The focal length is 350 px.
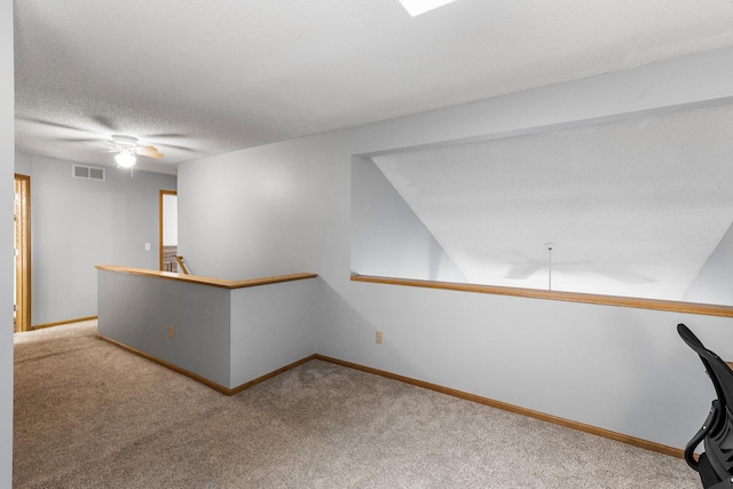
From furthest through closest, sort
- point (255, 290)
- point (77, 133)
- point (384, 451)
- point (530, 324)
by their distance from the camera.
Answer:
point (77, 133) > point (255, 290) > point (530, 324) > point (384, 451)

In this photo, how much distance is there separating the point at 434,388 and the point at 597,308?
1.44 m

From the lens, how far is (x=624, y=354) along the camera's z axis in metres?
2.34

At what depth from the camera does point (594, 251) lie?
372cm

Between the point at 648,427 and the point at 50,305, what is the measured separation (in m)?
6.77

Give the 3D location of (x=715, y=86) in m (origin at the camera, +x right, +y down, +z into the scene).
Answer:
(1.98, -0.90, 2.00)

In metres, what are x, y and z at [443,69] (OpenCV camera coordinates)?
(0.51, -1.15, 2.31)

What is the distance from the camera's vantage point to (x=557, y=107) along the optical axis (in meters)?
2.47

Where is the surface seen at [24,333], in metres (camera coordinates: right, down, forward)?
(-4.44, 1.16, 4.57)

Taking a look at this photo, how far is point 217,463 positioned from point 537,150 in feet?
11.0

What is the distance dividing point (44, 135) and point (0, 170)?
3.30 m

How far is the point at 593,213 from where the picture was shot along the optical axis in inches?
132

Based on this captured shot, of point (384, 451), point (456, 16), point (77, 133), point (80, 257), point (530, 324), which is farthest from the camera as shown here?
point (80, 257)

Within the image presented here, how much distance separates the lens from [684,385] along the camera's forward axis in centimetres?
217

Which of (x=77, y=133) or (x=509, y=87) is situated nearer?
(x=509, y=87)

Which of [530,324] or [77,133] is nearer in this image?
[530,324]

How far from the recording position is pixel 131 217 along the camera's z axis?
573cm

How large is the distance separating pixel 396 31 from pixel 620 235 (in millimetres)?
2977

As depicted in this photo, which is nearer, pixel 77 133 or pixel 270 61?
pixel 270 61

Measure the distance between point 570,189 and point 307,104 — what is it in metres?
2.49

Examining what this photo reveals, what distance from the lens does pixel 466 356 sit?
2.93 metres

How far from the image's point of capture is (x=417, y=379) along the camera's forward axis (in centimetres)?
317

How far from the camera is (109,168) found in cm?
546
